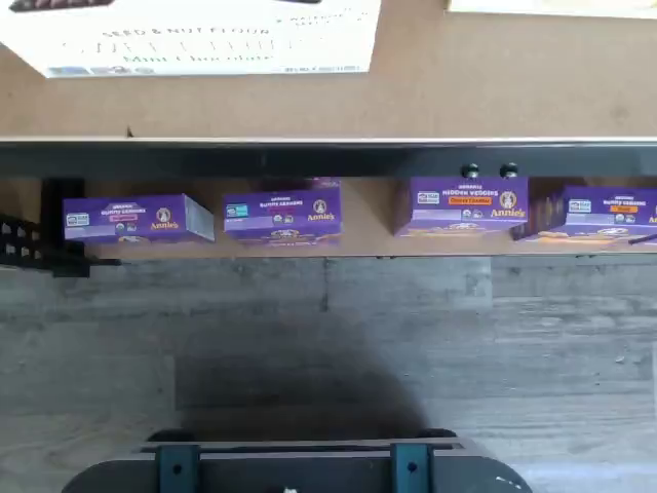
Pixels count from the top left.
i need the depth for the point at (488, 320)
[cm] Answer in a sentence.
The estimated depth of the point at (488, 320) from the camera is 98.9 cm.
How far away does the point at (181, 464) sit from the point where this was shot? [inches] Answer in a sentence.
In camera coordinates, the point at (181, 464) has a depth of 24.5 in.
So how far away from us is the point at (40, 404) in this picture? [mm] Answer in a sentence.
The camera sees the point at (40, 404) at a depth of 980 mm.
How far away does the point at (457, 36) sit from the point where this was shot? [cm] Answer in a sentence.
The point at (457, 36) lies at roughly 28.0 cm from the camera.
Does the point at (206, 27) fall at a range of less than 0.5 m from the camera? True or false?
True.
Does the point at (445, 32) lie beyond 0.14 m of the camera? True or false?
True.
